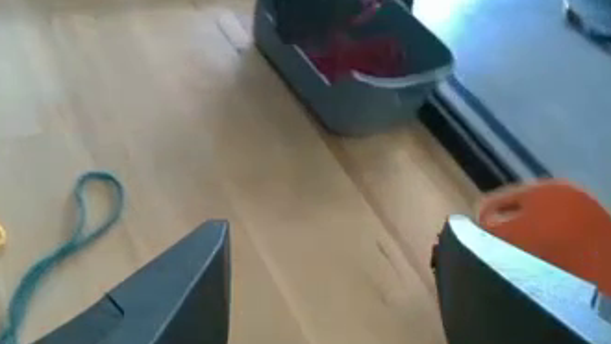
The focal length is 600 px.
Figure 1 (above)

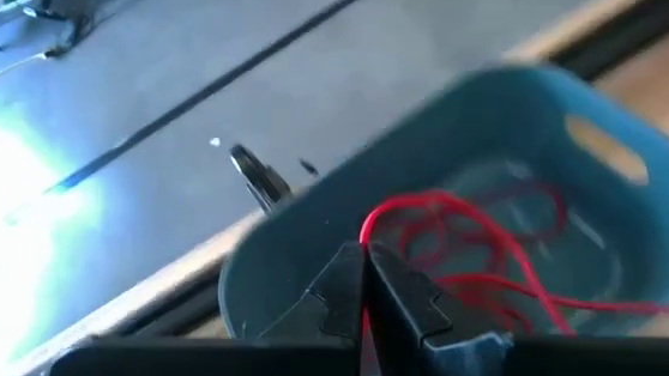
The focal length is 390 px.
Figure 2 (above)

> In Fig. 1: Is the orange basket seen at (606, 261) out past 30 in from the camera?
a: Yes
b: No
b
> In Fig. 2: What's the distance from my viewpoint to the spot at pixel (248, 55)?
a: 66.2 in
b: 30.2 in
a
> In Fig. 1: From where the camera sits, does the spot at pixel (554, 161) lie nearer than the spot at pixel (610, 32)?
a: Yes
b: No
a
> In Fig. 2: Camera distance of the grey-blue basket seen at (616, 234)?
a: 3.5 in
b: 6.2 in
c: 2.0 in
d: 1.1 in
b
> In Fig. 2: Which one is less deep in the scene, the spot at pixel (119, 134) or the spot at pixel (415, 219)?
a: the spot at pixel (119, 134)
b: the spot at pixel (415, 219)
b
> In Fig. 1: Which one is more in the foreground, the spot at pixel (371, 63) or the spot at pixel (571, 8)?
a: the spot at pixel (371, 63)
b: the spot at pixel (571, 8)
a
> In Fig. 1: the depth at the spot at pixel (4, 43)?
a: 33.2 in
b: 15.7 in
b
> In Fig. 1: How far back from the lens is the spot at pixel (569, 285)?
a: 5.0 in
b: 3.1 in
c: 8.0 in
b
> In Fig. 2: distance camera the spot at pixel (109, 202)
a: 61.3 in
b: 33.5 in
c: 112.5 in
a
